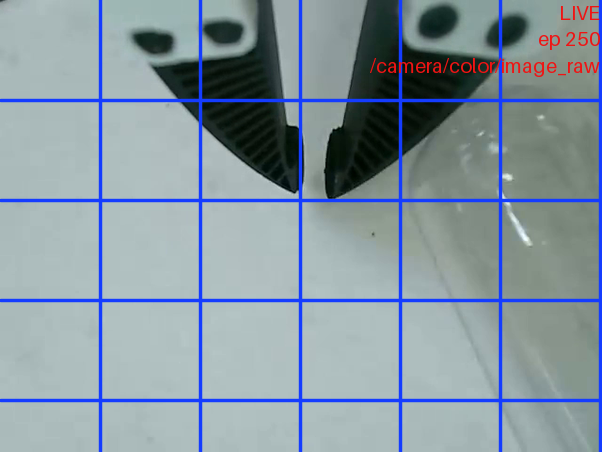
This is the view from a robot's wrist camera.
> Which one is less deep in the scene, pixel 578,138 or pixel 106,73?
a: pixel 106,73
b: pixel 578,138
b: pixel 578,138
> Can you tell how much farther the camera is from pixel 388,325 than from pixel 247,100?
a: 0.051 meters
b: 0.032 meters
a: 0.051 meters
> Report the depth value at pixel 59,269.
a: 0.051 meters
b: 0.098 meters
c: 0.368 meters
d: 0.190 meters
d: 0.190 meters
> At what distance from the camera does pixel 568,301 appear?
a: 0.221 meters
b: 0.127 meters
b: 0.127 meters
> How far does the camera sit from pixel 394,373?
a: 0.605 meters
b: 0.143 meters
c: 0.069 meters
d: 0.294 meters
b: 0.143 meters
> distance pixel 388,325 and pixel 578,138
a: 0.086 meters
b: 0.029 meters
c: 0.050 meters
a: 0.086 meters
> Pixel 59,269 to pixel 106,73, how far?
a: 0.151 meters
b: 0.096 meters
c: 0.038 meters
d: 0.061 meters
b: 0.096 meters
